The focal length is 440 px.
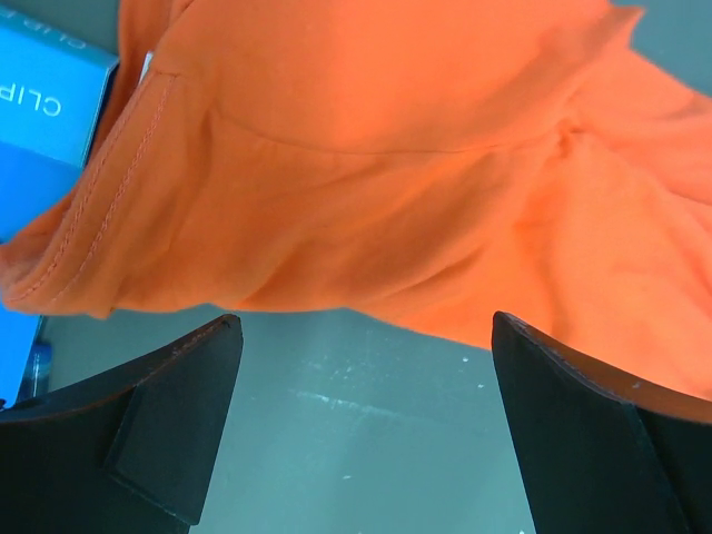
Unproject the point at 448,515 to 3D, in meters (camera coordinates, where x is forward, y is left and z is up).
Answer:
(0.267, -0.054, -0.154)

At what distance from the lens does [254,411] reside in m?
0.215

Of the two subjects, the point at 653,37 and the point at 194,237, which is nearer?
the point at 194,237

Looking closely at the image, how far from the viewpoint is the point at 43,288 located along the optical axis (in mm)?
144

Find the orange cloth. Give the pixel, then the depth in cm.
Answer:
(389, 167), 20.9 cm

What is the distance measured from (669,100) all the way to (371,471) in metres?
0.276

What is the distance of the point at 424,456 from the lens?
252 mm

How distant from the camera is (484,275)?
237 millimetres

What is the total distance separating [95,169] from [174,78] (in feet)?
0.157

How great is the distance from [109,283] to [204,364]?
7.3cm

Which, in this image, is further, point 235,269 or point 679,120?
point 679,120

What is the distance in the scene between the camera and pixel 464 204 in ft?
0.733

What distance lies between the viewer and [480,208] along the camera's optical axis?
22.8 cm

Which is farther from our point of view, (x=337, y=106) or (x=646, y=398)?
(x=337, y=106)

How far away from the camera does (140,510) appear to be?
0.277ft

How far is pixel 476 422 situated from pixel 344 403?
86 millimetres

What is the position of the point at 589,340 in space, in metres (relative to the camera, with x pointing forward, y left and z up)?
(0.266, -0.140, -0.045)

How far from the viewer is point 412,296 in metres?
0.226
